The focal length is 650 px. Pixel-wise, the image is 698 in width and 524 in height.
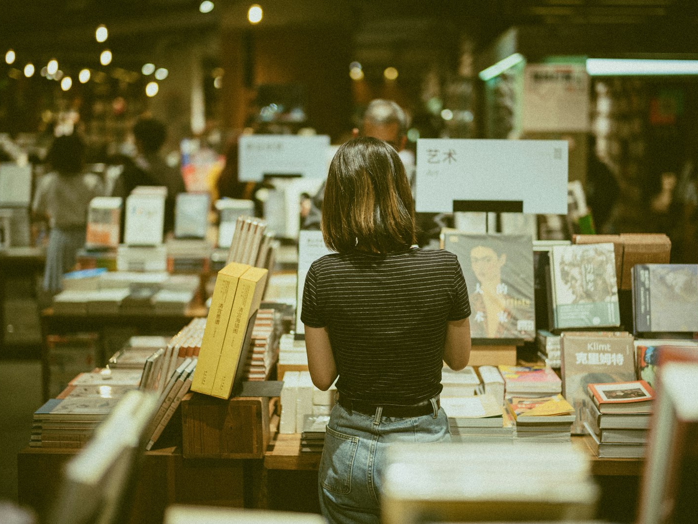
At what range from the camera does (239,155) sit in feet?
18.1

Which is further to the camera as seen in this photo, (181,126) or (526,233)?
(181,126)

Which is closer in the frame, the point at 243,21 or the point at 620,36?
the point at 620,36

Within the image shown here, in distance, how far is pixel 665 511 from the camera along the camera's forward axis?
871mm

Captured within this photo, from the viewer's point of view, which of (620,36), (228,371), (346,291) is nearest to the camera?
(346,291)

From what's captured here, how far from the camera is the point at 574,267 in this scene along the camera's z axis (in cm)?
269

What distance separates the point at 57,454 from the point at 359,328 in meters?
1.22

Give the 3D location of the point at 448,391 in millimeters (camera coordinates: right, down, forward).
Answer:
(372, 483, 2443)

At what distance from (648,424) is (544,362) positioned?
0.50 meters

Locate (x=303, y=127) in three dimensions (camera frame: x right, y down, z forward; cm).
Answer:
(-62, -186, 901)

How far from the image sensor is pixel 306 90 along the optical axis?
9960 mm

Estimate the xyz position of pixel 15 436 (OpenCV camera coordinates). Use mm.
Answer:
(-2171, 1134, 4219)

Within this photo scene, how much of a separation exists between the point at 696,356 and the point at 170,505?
1.79m

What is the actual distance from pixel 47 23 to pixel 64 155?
6.54 m

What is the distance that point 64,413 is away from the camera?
2.23 metres

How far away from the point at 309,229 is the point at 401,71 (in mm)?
18269

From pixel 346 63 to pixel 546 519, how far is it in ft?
34.4

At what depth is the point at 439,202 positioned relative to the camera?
2.83m

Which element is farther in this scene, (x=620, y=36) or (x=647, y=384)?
(x=620, y=36)

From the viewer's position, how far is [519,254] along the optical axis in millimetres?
2694

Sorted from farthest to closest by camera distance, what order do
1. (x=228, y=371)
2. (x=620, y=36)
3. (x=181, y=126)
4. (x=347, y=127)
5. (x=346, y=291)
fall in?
(x=181, y=126) → (x=347, y=127) → (x=620, y=36) → (x=228, y=371) → (x=346, y=291)

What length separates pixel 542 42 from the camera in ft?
20.5

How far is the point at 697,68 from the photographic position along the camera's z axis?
234 inches
